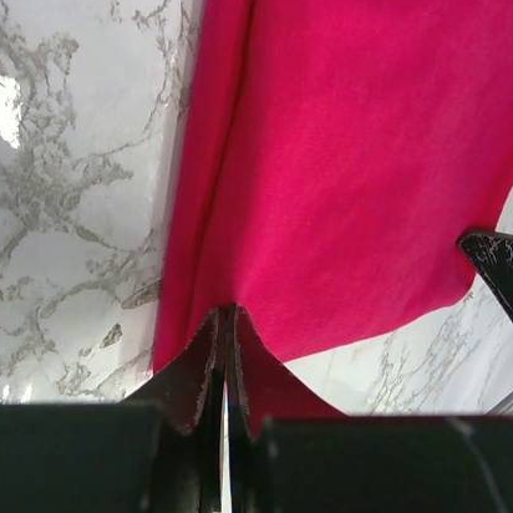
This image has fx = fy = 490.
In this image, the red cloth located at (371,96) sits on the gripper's right.
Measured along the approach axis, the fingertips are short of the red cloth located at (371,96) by 0.07 m.
